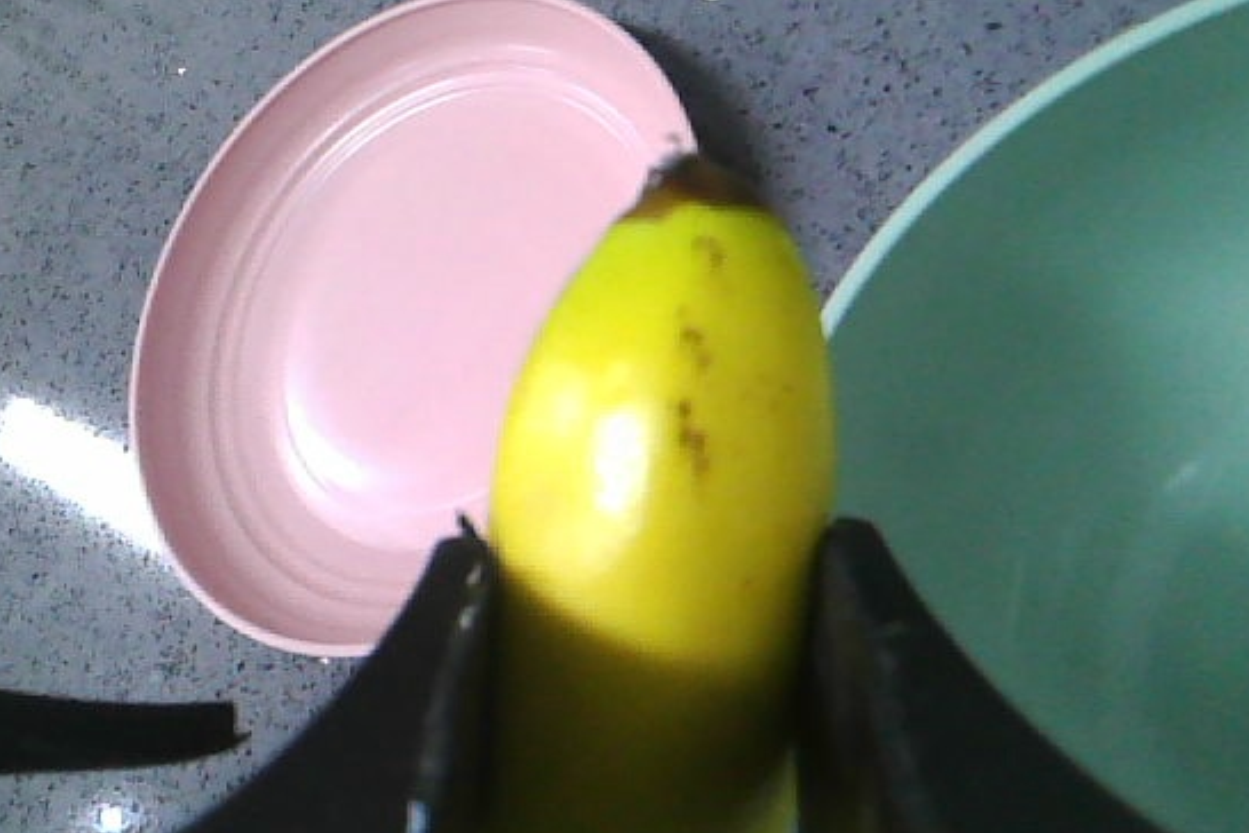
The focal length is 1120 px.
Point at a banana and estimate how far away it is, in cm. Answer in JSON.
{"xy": [662, 477], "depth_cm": 9.1}
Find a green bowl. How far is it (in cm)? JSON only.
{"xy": [1080, 332], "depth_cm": 20.5}
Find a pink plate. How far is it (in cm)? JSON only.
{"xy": [374, 248], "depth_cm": 36.1}
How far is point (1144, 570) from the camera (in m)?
0.22
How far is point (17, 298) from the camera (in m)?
0.44
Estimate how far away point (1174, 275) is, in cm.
20.3
